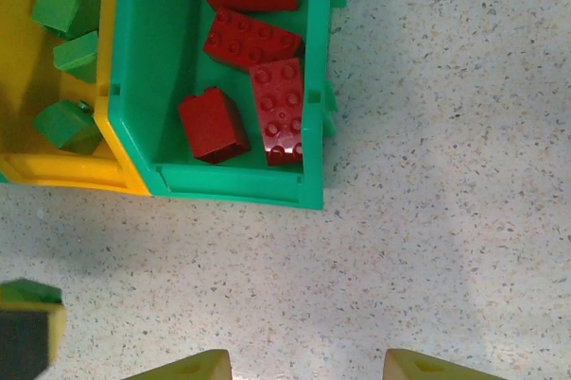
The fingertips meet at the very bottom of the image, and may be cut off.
Input: Please estimate the fingertips' distance from the small green lego located at column 67, row 125. Use a full sentence.
Output: The distance from the fingertips to the small green lego located at column 67, row 125 is 0.270 meters.
Input: I'm trying to aim at the yellow bin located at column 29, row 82 — tell me the sideways and up/down shift. Use a full sentence.
Output: The in-plane displacement between the gripper axis and the yellow bin amounts to 0.206 meters to the left and 0.050 meters up.
Input: how far do the fingers have to go forward to get to the yellow bin
Use a full sentence.
Output: Projected onto the approach axis, the distance from the fingertips to the yellow bin comes to 0.227 meters.
